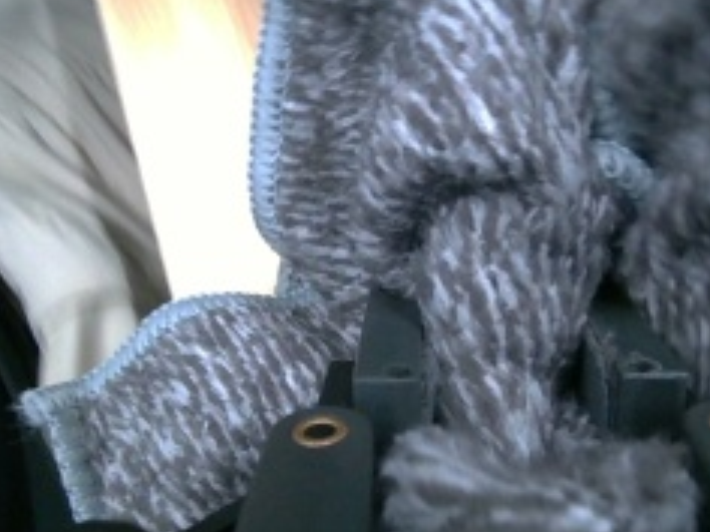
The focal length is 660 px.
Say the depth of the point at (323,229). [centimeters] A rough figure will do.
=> 11cm
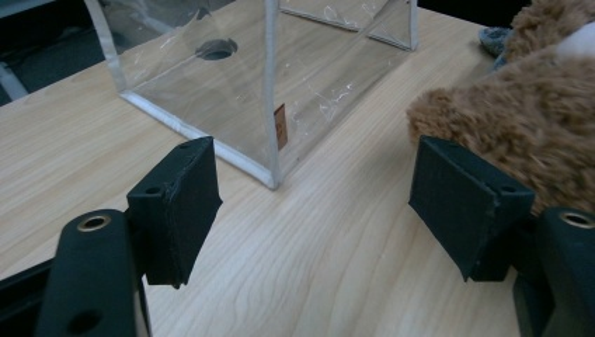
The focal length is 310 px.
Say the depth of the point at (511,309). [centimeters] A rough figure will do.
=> 17cm
